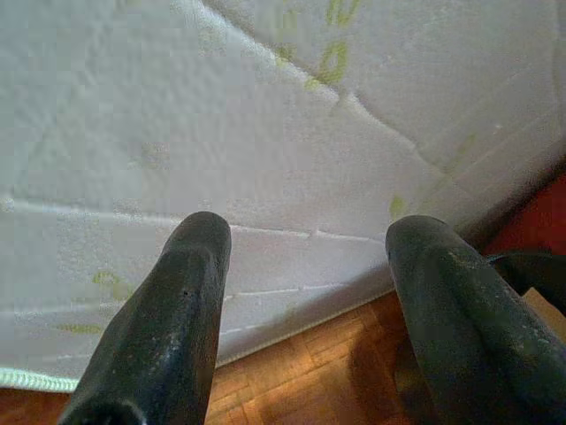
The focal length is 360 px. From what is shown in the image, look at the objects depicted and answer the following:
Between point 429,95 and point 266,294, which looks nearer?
point 429,95

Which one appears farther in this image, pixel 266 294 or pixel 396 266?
pixel 266 294

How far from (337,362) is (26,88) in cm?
68.5

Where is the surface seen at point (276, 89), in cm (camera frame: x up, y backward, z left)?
(5.2, -15.5, 0.2)

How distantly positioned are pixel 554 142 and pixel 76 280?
0.42 meters

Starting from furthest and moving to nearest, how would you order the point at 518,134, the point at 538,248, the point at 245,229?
the point at 538,248, the point at 518,134, the point at 245,229

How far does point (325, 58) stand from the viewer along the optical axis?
5.97 inches

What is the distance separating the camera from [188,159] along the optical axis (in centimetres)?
17.0

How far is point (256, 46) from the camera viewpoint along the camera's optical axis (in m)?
0.14

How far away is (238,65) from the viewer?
13.9 centimetres

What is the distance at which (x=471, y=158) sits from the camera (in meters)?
0.29

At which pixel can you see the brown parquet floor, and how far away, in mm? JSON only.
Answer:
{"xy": [301, 373], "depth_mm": 671}

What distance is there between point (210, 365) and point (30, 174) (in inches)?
4.68

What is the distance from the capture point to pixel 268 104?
0.527ft

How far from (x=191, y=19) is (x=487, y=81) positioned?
0.18 m

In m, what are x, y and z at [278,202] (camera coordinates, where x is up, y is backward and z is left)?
(0.005, -0.233, 0.002)

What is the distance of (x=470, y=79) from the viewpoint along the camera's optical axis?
20.2 cm

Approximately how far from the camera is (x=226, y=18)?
122 mm
